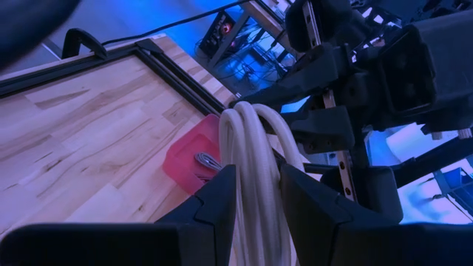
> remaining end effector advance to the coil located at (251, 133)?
Roughly 1.3 cm
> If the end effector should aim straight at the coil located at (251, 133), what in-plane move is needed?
Left: 0.4 cm / up: 1.6 cm
